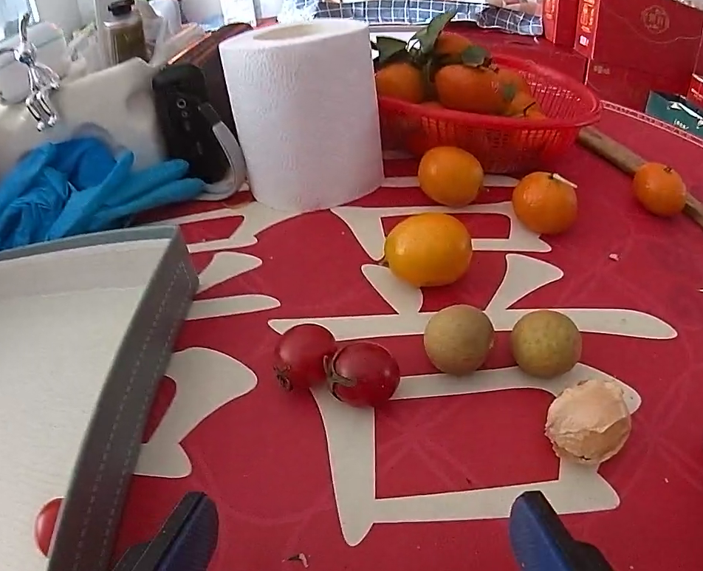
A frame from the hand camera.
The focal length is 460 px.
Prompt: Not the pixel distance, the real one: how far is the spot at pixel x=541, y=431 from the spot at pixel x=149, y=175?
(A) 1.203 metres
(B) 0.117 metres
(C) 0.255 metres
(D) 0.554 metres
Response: C

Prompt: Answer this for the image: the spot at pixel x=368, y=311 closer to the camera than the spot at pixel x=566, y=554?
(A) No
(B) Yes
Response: A

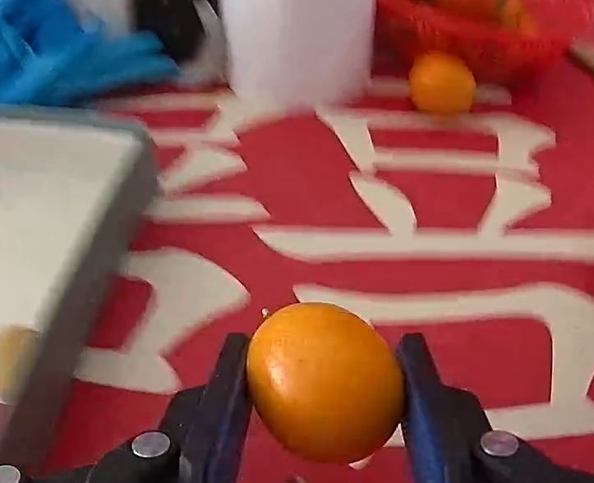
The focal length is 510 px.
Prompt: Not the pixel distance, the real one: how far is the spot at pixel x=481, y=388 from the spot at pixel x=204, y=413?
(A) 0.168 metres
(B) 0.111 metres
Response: B

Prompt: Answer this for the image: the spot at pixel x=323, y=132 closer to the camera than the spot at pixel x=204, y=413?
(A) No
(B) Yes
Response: A

